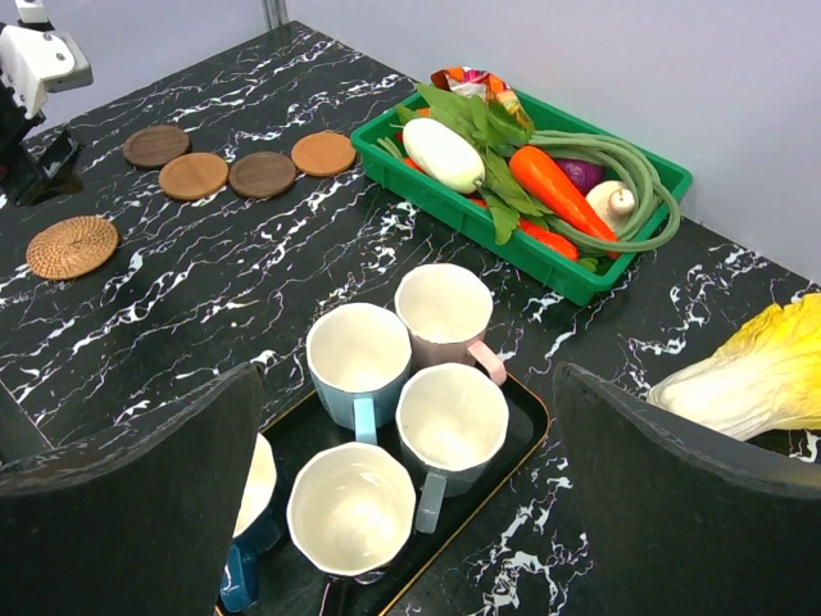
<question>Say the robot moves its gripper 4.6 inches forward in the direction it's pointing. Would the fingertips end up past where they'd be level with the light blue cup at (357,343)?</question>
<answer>No.</answer>
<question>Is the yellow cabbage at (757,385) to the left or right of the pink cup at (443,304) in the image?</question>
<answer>Right.</answer>
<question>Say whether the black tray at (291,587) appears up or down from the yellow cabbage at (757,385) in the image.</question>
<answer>Down.</answer>
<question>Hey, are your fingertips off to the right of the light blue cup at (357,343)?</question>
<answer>Yes.</answer>
